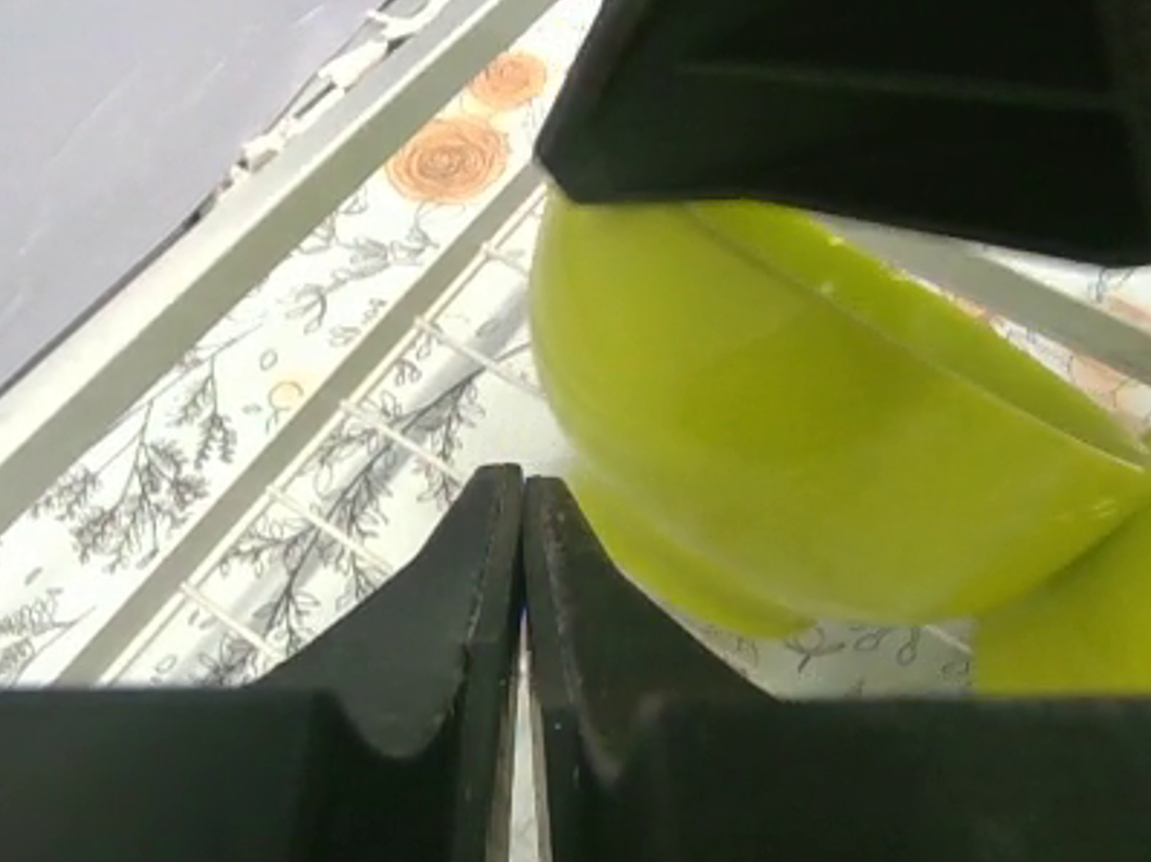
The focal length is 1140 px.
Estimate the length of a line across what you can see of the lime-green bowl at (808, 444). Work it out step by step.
Physical size ≈ 9.4 cm
Edge pixels: (534, 287), (1034, 584)
Apparent size = √((1034 − 534)² + (584 − 287)²) = 582 px
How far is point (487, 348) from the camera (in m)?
0.317
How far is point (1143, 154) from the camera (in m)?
0.105
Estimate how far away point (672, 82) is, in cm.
13.0
